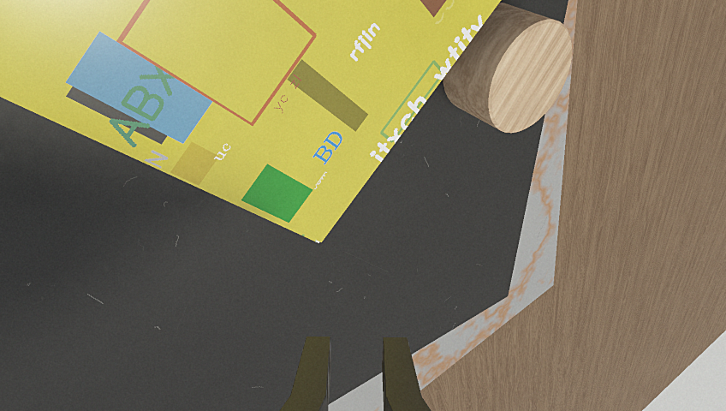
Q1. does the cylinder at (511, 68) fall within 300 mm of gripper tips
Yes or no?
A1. Yes

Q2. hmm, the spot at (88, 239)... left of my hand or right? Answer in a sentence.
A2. I'm going with left.

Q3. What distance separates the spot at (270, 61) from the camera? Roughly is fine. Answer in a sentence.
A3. That's 168 mm.

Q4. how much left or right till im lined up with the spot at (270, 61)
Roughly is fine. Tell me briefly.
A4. Maybe 27 mm to the left.

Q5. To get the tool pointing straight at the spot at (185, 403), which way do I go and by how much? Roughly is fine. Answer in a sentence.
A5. Move the gripper 85 mm to the left and 107 mm down.

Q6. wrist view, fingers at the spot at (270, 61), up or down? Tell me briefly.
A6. Direction: up.

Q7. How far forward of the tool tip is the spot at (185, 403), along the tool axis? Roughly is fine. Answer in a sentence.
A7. I'd say 74 mm.

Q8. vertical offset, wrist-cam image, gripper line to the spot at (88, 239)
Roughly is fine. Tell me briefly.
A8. A correction of 3 mm up.

